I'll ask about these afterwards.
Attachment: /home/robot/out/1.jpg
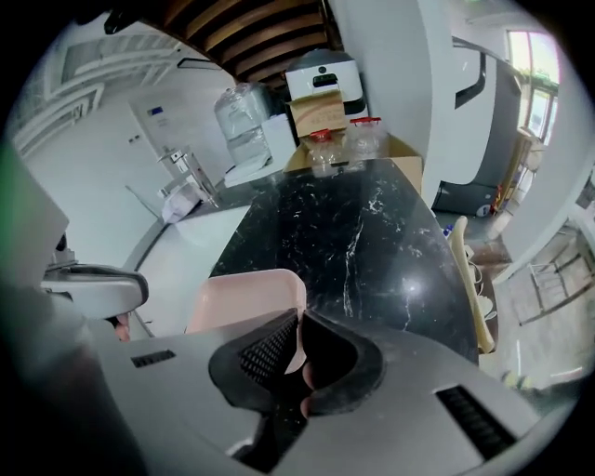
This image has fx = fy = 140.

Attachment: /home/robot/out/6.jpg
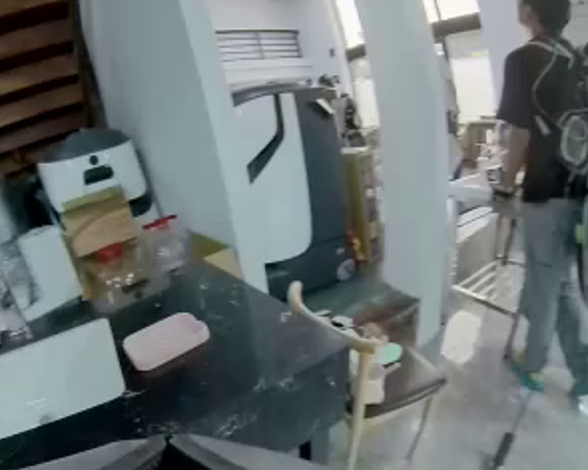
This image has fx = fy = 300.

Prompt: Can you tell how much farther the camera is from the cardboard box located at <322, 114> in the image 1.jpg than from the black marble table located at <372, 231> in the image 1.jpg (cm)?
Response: 50.7 centimetres

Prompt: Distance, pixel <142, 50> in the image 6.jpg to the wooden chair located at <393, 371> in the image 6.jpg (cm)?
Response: 154.6 centimetres

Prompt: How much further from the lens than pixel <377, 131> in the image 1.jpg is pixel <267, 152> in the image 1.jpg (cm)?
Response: 45.9 centimetres

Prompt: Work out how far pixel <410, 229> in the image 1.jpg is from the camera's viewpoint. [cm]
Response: 13.6 centimetres

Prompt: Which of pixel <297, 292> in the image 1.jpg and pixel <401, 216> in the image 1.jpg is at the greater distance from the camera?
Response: pixel <401, 216> in the image 1.jpg

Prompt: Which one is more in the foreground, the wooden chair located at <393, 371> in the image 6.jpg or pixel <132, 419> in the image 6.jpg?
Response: pixel <132, 419> in the image 6.jpg

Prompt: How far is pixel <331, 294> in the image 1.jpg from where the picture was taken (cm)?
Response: 11.9 centimetres

